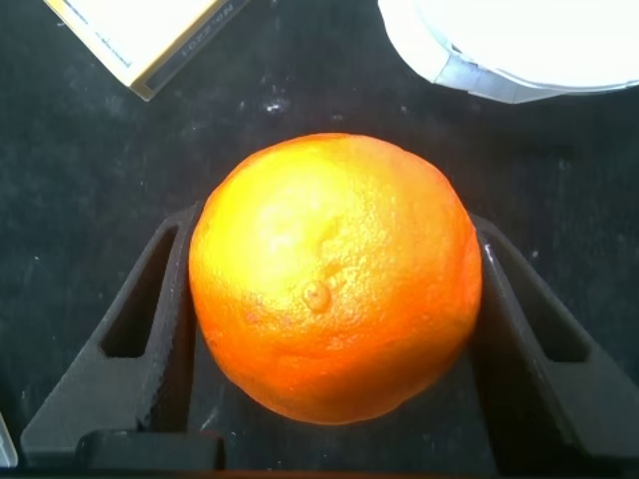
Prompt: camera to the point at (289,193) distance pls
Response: 0.085 metres

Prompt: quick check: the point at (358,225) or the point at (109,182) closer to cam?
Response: The point at (358,225)

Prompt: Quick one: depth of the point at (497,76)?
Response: 0.122 metres

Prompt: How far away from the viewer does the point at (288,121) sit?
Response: 0.138 metres

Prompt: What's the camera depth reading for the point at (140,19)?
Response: 0.119 metres

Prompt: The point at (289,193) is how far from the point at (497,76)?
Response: 0.075 metres

